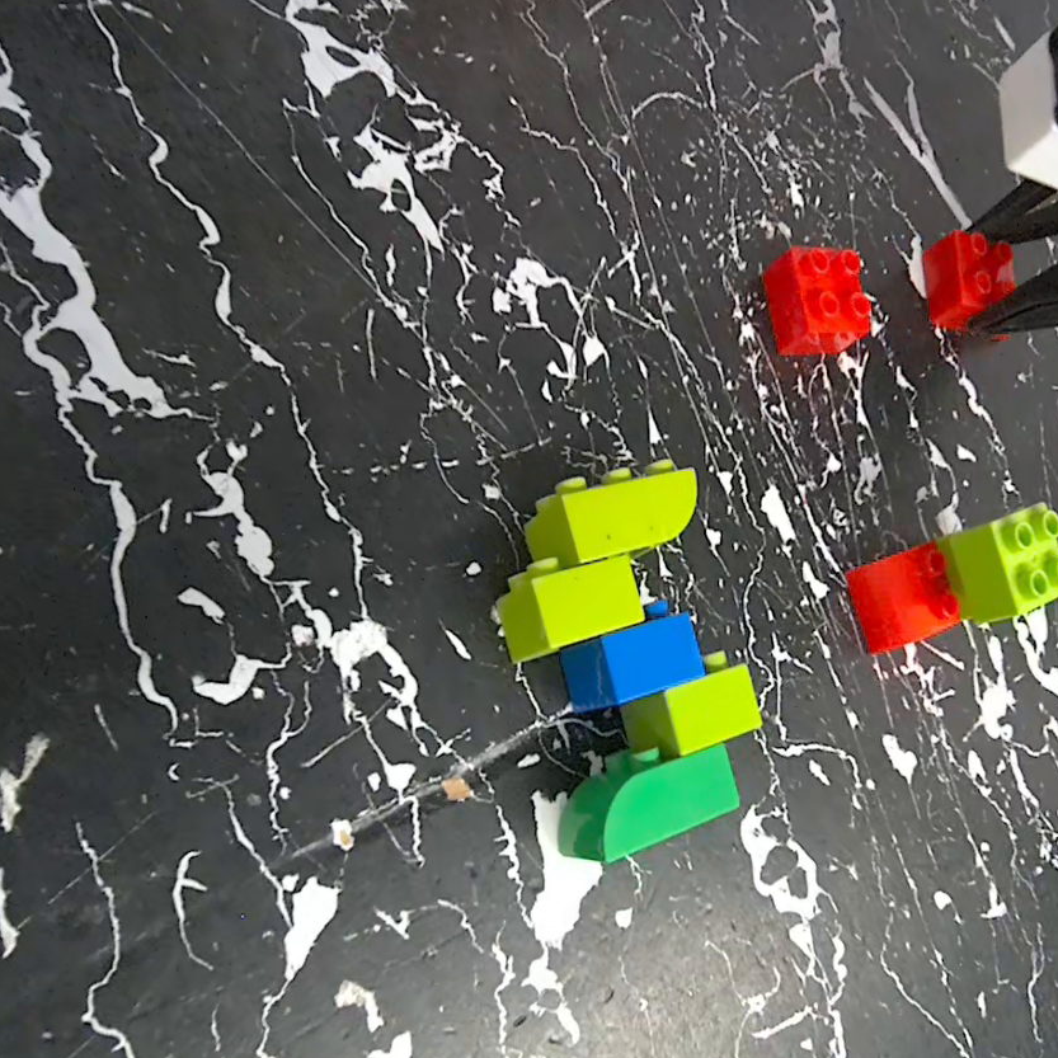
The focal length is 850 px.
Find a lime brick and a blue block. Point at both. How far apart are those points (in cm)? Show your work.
Lime brick: at (1011, 569), depth ~ 28.6 cm
Blue block: at (638, 659), depth ~ 24.2 cm
Difference across the image ~ 12.9 cm
Depth difference = 28.6 - 24.2 = 4.4 cm
Total distance = sqrt(difference across the image**2 + depth difference**2) = sqrt(12.9**2 + 4.4**2) = 13.6 cm
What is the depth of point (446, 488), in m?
0.26
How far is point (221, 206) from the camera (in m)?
0.24
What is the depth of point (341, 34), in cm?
26.0
